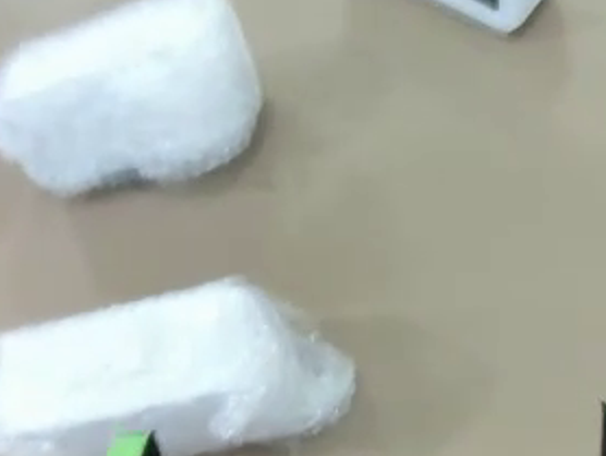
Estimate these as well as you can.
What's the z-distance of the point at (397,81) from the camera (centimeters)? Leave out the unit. 45.6
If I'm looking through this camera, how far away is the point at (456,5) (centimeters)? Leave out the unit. 45.7
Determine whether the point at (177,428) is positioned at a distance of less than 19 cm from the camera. no
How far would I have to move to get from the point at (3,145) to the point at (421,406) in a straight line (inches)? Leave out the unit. 10.7
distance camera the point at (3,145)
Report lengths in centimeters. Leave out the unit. 43.4
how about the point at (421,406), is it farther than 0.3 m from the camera yes
